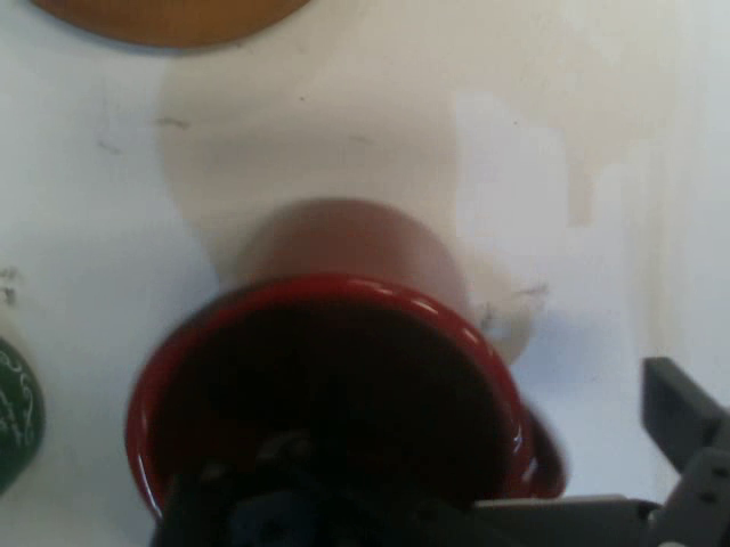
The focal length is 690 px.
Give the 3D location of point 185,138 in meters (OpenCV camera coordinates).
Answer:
(-0.062, -0.046, 0.236)

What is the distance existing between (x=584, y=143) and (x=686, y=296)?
6.8 cm

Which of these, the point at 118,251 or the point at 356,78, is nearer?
the point at 356,78

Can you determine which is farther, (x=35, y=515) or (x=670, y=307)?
(x=35, y=515)

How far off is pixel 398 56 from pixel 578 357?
4.96 inches

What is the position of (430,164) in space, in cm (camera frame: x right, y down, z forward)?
(2.2, -3.7, 23.5)

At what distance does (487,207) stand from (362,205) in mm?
44

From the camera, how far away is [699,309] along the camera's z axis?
248 millimetres

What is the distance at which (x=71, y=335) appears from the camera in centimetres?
26.1

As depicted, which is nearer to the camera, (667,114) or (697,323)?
(667,114)

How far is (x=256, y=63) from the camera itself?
0.227 metres

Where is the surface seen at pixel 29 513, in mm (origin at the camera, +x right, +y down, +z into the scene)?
(-139, 100, 288)

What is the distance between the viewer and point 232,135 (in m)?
0.235

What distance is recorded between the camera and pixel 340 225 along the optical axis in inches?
9.23

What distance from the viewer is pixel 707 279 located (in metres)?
0.244

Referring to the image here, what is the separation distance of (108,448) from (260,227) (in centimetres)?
11.2

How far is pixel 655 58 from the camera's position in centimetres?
22.2

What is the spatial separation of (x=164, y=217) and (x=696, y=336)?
0.195 metres

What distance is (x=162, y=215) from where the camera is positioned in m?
0.245

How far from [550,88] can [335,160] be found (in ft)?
0.244

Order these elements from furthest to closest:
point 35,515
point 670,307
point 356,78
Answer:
point 35,515 → point 670,307 → point 356,78

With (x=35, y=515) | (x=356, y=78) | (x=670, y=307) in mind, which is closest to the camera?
(x=356, y=78)

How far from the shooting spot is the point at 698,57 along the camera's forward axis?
22.1cm
